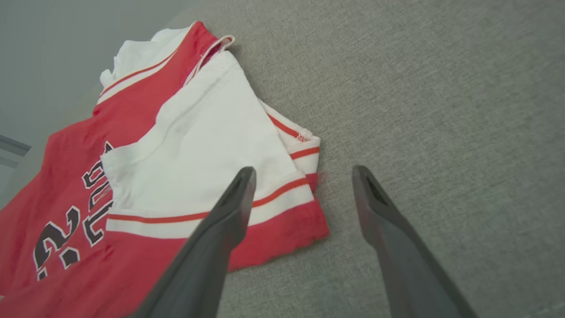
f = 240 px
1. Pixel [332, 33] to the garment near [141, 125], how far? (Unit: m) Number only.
0.183
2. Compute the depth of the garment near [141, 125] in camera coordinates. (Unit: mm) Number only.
225
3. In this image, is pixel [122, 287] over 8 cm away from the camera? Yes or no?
yes
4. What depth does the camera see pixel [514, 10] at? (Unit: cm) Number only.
11.4
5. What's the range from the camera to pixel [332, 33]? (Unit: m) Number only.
0.167
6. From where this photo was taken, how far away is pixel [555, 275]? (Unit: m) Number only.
0.084
